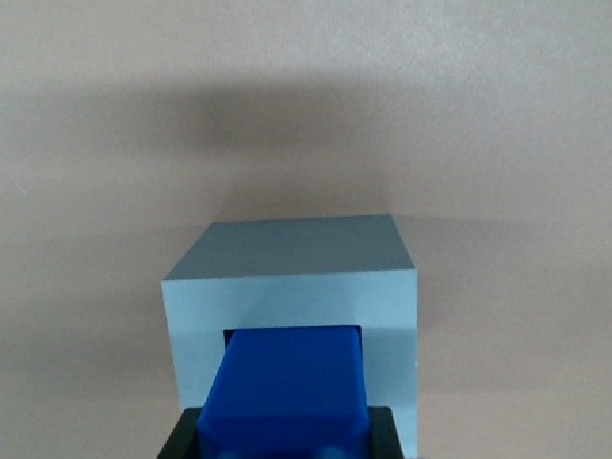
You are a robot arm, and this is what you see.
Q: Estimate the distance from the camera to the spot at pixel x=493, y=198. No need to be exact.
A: 0.25 meters
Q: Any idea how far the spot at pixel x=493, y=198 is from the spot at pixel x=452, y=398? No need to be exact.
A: 0.11 meters
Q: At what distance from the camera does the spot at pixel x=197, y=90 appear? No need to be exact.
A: 0.24 meters
